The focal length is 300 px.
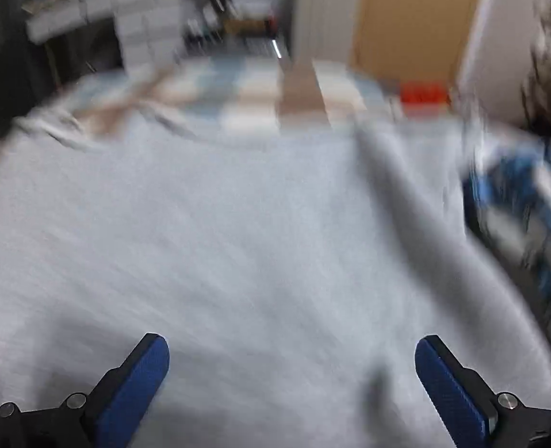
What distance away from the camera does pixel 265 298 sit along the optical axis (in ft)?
0.473

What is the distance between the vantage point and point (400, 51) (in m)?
1.631

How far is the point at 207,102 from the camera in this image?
15.11 inches

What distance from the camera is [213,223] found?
0.581ft

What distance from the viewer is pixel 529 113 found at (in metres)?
0.951

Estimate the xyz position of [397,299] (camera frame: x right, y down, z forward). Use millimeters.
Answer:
(64, 39, 142)

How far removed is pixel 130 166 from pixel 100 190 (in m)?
0.029

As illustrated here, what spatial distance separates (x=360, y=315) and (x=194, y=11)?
5.703 feet

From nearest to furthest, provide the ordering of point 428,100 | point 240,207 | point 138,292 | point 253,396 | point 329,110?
1. point 253,396
2. point 138,292
3. point 240,207
4. point 329,110
5. point 428,100

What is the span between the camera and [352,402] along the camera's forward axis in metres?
0.110

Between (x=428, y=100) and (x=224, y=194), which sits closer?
(x=224, y=194)

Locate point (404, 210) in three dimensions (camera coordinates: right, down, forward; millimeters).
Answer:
(75, -9, 163)

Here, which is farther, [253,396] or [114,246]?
[114,246]

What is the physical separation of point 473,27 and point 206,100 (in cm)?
215.2

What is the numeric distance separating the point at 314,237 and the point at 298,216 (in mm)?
18

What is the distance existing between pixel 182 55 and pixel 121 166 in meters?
1.168

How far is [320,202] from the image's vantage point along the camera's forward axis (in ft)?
0.604

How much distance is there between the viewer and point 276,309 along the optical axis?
14.0 cm

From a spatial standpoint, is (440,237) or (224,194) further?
(224,194)

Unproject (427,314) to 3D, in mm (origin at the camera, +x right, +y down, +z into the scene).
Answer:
(78, 46, 134)

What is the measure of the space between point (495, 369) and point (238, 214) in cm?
17.0

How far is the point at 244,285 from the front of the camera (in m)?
0.149

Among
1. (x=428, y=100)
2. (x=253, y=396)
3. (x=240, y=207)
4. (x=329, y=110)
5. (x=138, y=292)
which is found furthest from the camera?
(x=428, y=100)
